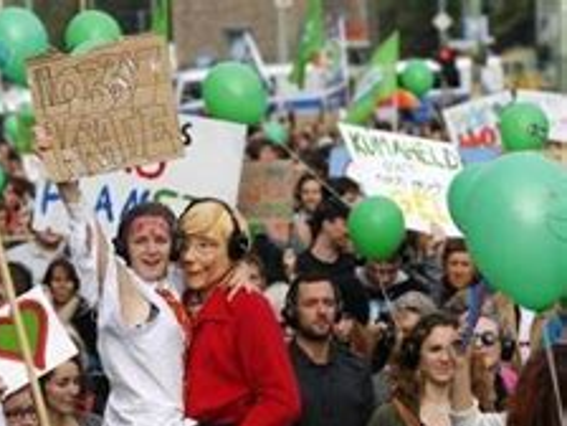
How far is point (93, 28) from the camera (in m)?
17.906
